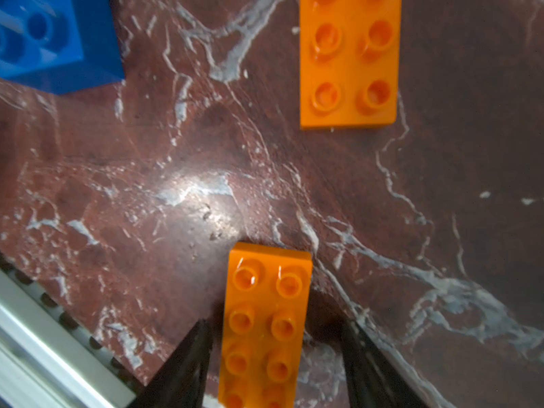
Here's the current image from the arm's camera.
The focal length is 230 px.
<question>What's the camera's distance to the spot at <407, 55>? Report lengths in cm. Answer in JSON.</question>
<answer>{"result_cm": 8.1}</answer>
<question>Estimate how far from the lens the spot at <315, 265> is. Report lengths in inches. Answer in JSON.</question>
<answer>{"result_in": 3.8}</answer>
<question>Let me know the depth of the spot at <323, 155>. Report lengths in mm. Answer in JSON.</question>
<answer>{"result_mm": 89}</answer>
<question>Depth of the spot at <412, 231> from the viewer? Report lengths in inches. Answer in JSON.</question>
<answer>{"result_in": 3.5}</answer>
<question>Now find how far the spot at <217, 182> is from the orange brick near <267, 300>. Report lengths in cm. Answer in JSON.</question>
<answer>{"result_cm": 4.8}</answer>
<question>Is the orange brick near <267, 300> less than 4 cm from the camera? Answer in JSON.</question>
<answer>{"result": false}</answer>
